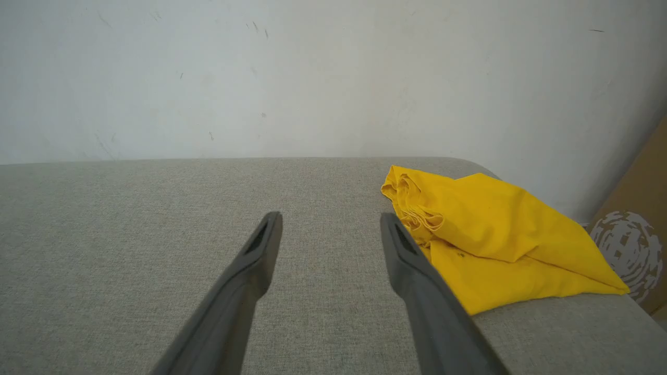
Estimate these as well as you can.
The spot at pixel (377,273) lies at roughly 0.239 m from the camera.
Seen from the camera, the spot at pixel (340,39) lies at a depth of 0.476 m.
Looking at the spot at pixel (293,179) and the spot at pixel (444,258), what sits nearer the lens is the spot at pixel (444,258).
From the viewpoint of this photo, the spot at pixel (207,280) is 0.228 m away.
Going straight from the spot at pixel (303,187) to the spot at pixel (207,280) covers 0.172 m.
Measured from the camera, the closer of the spot at pixel (303,187) and the spot at pixel (315,122) is the spot at pixel (303,187).
